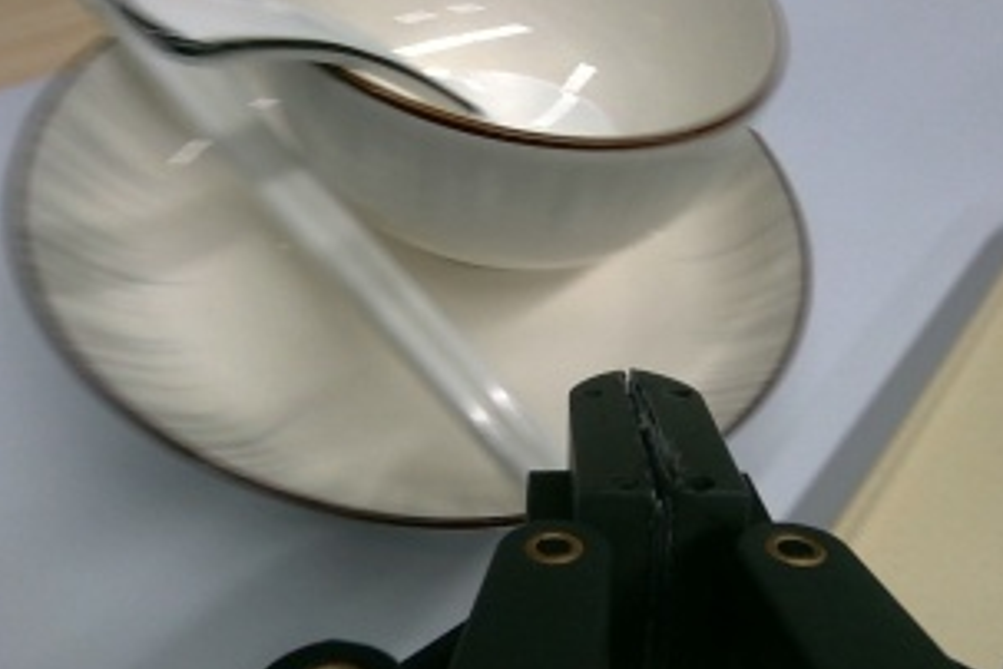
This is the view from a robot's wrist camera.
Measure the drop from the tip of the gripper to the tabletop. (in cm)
5.8 cm
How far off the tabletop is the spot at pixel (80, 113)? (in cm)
2.9 cm
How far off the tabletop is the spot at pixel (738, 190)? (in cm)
2.4 cm
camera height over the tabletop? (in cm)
15.2 cm
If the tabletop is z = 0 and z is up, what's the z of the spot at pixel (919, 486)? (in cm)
0.0 cm
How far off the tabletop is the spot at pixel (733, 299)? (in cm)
1.8 cm
